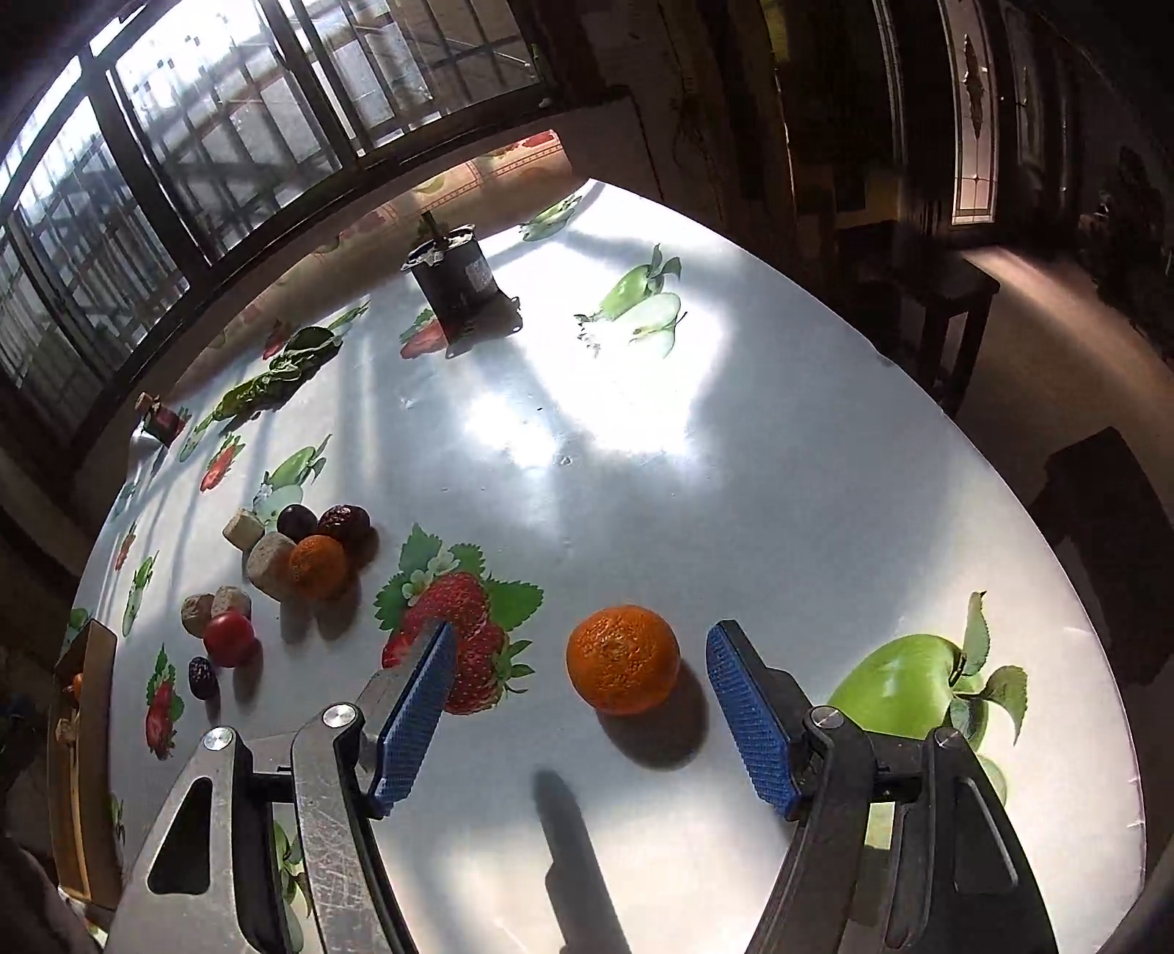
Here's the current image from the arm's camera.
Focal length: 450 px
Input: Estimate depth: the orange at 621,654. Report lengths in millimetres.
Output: approximately 117 mm
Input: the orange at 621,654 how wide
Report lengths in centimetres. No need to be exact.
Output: approximately 3 cm
